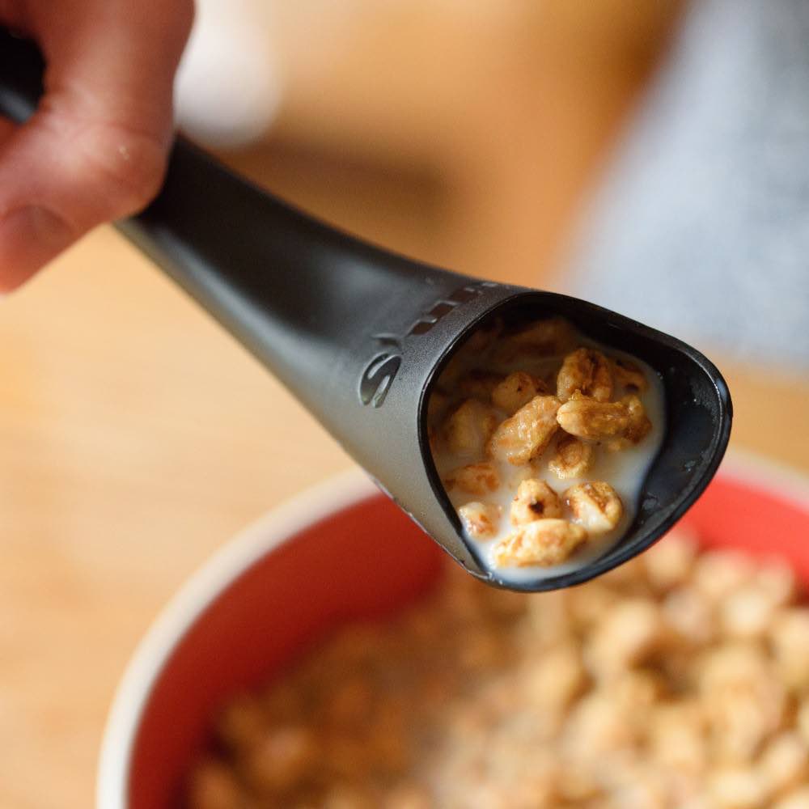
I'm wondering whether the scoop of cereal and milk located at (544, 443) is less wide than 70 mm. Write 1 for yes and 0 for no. 1
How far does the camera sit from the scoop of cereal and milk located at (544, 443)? It's about 21.4 cm away.
